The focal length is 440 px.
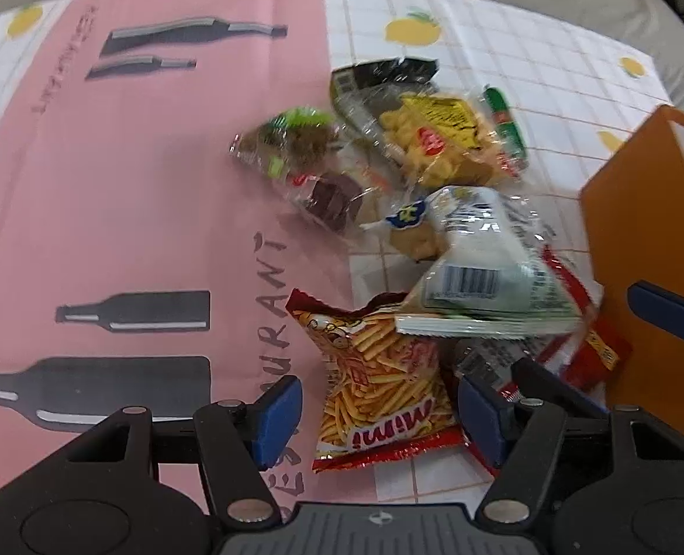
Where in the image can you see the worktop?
[86,218]

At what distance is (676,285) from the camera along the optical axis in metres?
0.198

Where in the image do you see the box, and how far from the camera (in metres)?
(653, 264), 0.221 metres

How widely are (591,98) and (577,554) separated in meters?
0.477

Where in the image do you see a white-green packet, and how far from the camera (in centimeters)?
[483, 276], 18.2 centimeters

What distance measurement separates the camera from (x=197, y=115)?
0.966 ft

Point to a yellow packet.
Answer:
[437, 136]

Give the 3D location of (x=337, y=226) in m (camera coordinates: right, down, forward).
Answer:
(-0.003, -0.030, 0.257)

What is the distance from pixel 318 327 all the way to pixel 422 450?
0.277ft

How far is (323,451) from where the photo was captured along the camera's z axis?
197mm

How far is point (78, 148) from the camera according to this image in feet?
0.886

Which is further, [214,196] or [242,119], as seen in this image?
[242,119]

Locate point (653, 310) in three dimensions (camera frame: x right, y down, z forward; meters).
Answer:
(0.143, 0.015, 0.163)

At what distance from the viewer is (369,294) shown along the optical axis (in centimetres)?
25.8

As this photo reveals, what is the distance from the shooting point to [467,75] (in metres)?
0.360

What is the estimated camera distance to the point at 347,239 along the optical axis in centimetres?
27.0

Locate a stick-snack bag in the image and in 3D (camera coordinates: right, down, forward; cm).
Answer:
(378, 387), at (1.5, 4.8, 18.5)

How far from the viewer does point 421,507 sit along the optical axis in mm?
60

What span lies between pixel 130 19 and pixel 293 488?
427 millimetres

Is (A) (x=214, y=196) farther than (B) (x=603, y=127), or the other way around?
(B) (x=603, y=127)

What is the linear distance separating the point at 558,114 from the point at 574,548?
410 mm

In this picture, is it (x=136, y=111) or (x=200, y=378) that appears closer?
(x=200, y=378)
